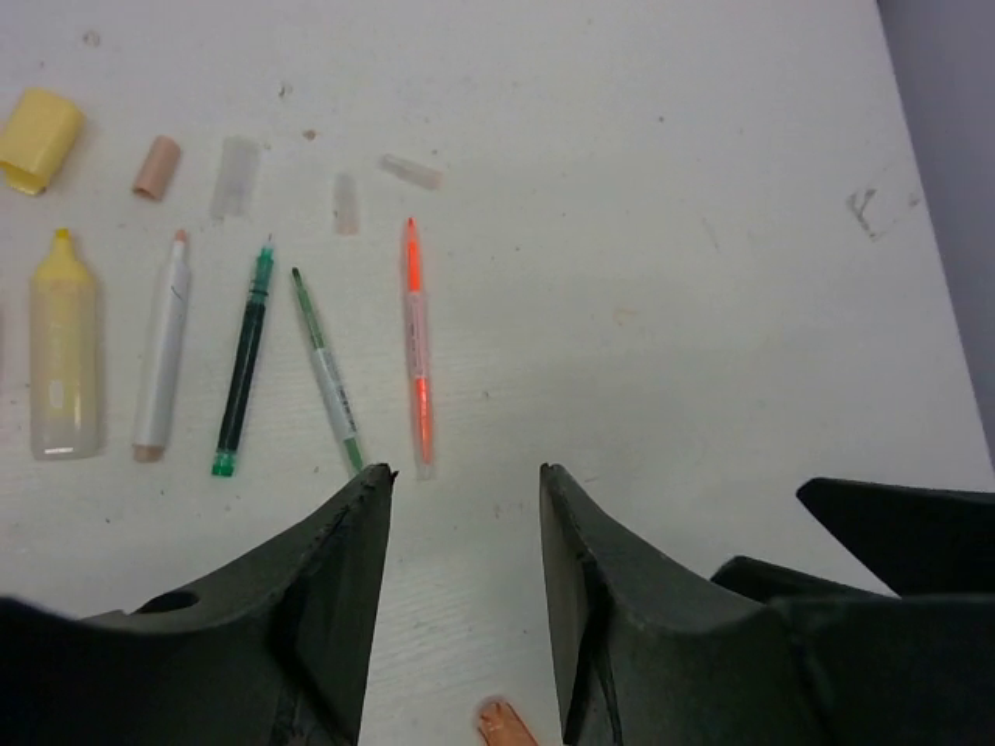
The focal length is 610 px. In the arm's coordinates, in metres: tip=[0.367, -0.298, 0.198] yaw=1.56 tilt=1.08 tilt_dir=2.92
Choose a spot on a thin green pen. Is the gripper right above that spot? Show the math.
Thin green pen: at (327, 372)
Spot straight below the gripper: (357, 489)
Offset right in the image ≈ -0.020 m
Offset up in the image ≈ 0.060 m
Image right, in the arm's axes = (cos(yaw), sin(yaw)) = (cos(1.56), sin(1.56)) = (0.011, 1.000)
Image up, in the arm's axes = (-sin(yaw), cos(yaw)) = (-1.000, 0.011)
Move = offset right * image right + offset up * image up = -0.020 * (0.011, 1.000) + 0.060 * (-1.000, 0.011) = (-0.060, -0.019) m
New position = tip + move = (0.367, -0.298) + (-0.060, -0.019) = (0.307, -0.317) m
Length of the move = sqrt((-0.060)^2 + (-0.019)^2) = 0.063 m
Lined up (within 0.02 m)? 0.063 >= 0.02, so no
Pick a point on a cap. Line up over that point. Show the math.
Cap: at (150, 185)
Spot straight below the gripper: (357, 489)
Offset right in the image ≈ -0.108 m
Offset up in the image ≈ 0.142 m
Image right, in the arm's axes = (cos(yaw), sin(yaw)) = (cos(1.56), sin(1.56)) = (0.011, 1.000)
Image up, in the arm's axes = (-sin(yaw), cos(yaw)) = (-1.000, 0.011)
Move = offset right * image right + offset up * image up = -0.108 * (0.011, 1.000) + 0.142 * (-1.000, 0.011) = (-0.143, -0.106) m
New position = tip + move = (0.367, -0.298) + (-0.143, -0.106) = (0.224, -0.404) m
Length of the move = sqrt((-0.143)^2 + (-0.106)^2) = 0.178 m
Lined up already (within 0.02 m)? 0.178 >= 0.02, so no
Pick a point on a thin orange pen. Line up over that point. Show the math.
Thin orange pen: at (415, 322)
Spot straight below the gripper: (357, 489)
Offset right in the image ≈ 0.026 m
Offset up in the image ≈ 0.091 m
Image right, in the arm's axes = (cos(yaw), sin(yaw)) = (cos(1.56), sin(1.56)) = (0.011, 1.000)
Image up, in the arm's axes = (-sin(yaw), cos(yaw)) = (-1.000, 0.011)
Move = offset right * image right + offset up * image up = 0.026 * (0.011, 1.000) + 0.091 * (-1.000, 0.011) = (-0.091, 0.027) m
New position = tip + move = (0.367, -0.298) + (-0.091, 0.027) = (0.276, -0.271) m
Length of the move = sqrt((-0.091)^2 + 0.027^2) = 0.095 m
Lined up already (within 0.02 m)? 0.095 >= 0.02, so no
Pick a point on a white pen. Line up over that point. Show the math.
White pen: at (160, 364)
Spot straight below the gripper: (357, 489)
Offset right in the image ≈ -0.095 m
Offset up in the image ≈ 0.056 m
Image right, in the arm's axes = (cos(yaw), sin(yaw)) = (cos(1.56), sin(1.56)) = (0.011, 1.000)
Image up, in the arm's axes = (-sin(yaw), cos(yaw)) = (-1.000, 0.011)
Move = offset right * image right + offset up * image up = -0.095 * (0.011, 1.000) + 0.056 * (-1.000, 0.011) = (-0.057, -0.094) m
New position = tip + move = (0.367, -0.298) + (-0.057, -0.094) = (0.310, -0.392) m
Length of the move = sqrt((-0.057)^2 + (-0.094)^2) = 0.110 m
Lined up already (within 0.02 m)? 0.110 >= 0.02, so no
